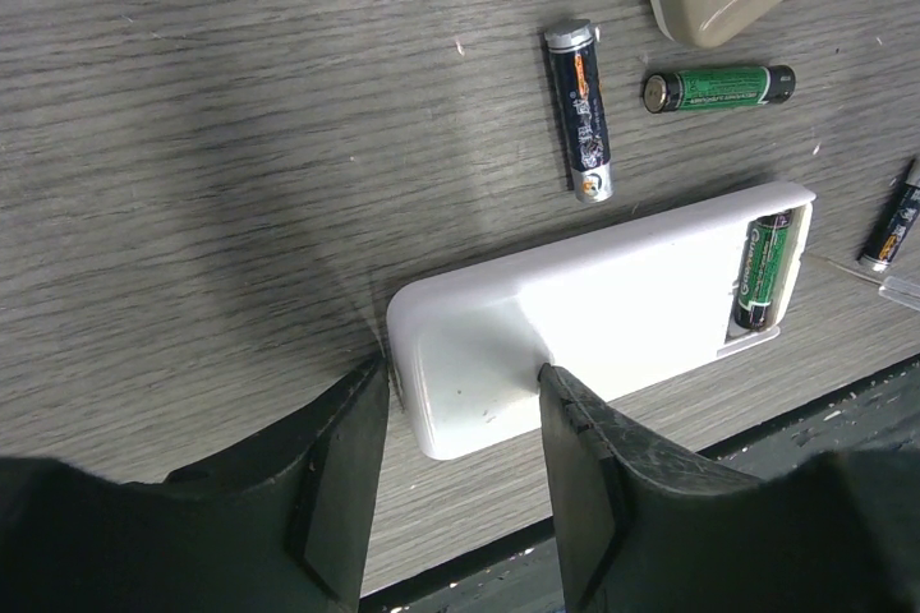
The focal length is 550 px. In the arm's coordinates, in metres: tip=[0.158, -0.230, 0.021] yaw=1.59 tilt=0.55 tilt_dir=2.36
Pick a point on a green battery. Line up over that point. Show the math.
Green battery: at (767, 242)
Where the gripper would land: (459, 375)
Offset right in the picture ≈ 0.099 m
Offset up in the picture ≈ 0.025 m
Picture right, in the arm's axes = (cos(yaw), sin(yaw)) = (cos(1.59), sin(1.59)) = (-0.019, 1.000)
Picture up, in the arm's axes = (-sin(yaw), cos(yaw)) = (-1.000, -0.019)
Move = offset right × picture right + offset up × picture up = 0.099 × (-0.019, 1.000) + 0.025 × (-1.000, -0.019) = (-0.027, 0.099) m
New position = tip + move = (0.158, -0.230) + (-0.027, 0.099) = (0.131, -0.131) m
Length of the move = √((-0.027)² + 0.099²) = 0.103 m
Lined up before the move (within 0.02 m)? 0.103 ≥ 0.02, so no
